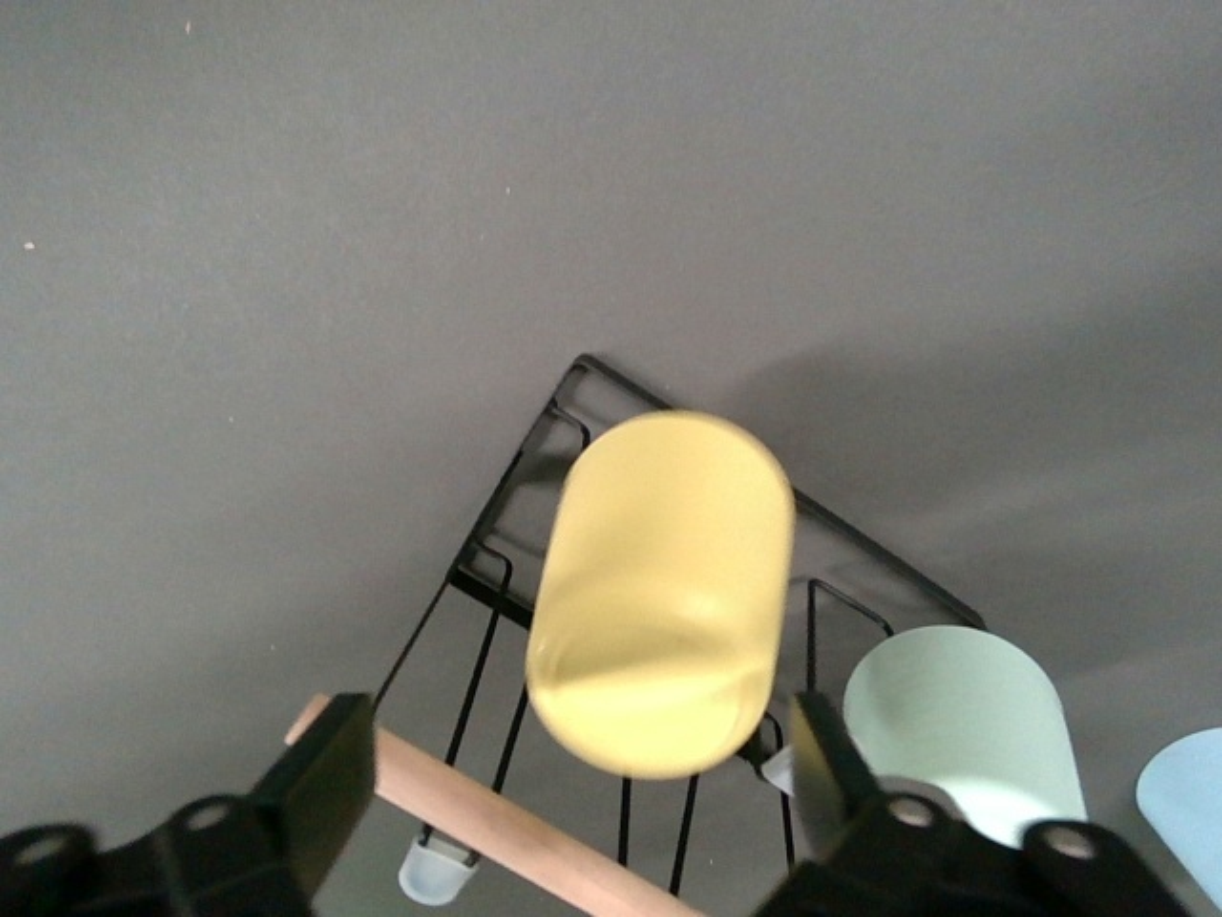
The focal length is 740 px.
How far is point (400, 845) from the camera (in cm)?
45.1
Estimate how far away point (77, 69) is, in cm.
29.5
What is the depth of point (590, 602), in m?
0.19
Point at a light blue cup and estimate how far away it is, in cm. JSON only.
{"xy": [1184, 801], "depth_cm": 34.5}
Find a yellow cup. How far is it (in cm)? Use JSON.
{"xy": [661, 574], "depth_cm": 18.3}
